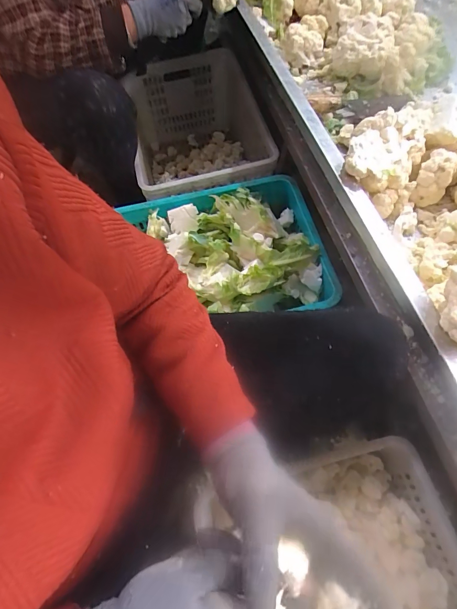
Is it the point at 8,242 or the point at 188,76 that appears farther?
the point at 188,76

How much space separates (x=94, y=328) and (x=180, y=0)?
0.772 meters

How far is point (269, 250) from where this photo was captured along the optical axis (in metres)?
0.689

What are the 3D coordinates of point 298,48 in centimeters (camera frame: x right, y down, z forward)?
(15.1, -55.2, 74.8)

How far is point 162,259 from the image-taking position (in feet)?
1.167

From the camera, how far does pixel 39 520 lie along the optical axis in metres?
0.198

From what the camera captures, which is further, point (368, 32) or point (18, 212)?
point (368, 32)

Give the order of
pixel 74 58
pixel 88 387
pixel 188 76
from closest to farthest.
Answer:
pixel 88 387 < pixel 74 58 < pixel 188 76

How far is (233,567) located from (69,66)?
84.1 cm

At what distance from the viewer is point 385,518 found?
0.581 meters

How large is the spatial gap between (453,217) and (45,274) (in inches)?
23.87

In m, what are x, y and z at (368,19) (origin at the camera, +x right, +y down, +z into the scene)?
(0.294, -0.601, 0.732)

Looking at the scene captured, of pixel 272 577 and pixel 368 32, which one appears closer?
pixel 272 577

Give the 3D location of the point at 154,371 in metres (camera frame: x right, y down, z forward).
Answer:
(-0.078, 0.071, 0.366)

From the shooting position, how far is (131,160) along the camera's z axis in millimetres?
837

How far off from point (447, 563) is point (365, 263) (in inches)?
18.20

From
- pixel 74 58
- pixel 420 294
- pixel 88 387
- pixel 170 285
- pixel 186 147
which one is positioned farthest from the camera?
pixel 186 147

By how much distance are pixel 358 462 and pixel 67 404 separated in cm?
55.9

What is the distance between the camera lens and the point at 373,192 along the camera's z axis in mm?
562

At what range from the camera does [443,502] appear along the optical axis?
1.690ft

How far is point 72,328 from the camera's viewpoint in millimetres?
230

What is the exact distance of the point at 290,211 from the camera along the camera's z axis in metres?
0.800

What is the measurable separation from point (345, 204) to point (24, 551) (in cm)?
55.5
